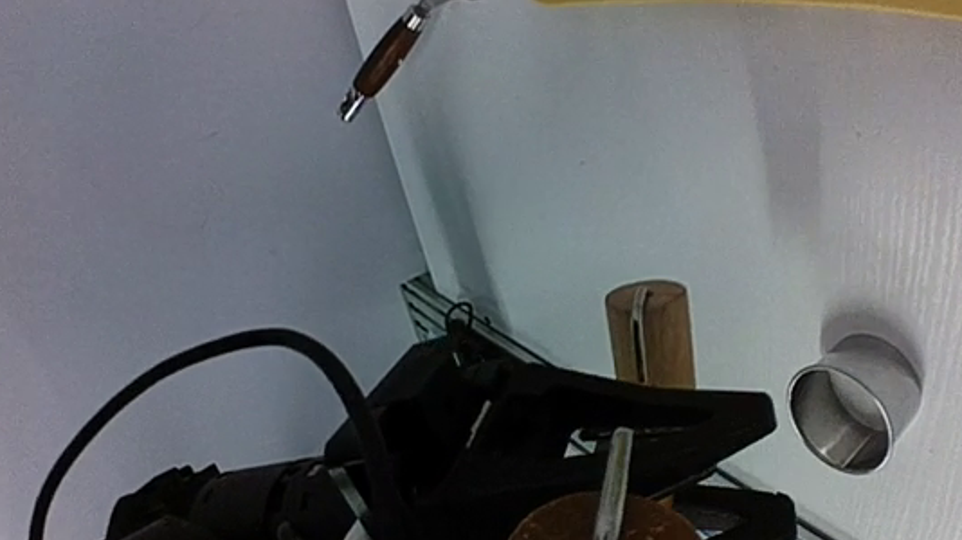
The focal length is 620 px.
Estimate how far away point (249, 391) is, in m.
0.711
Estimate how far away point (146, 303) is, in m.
0.609
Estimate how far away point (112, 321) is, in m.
0.592
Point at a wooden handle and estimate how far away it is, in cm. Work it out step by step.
Pixel: (649, 319)
Edge pixels: (611, 340), (690, 332)
Apparent span = sqrt((690 - 611)^2 + (340 - 332)^2) = 79 px
Physical span: about 2.9 cm
Depth = focal length * physical span / apparent span = 620 * 2.9 / 79 = 22.8 cm
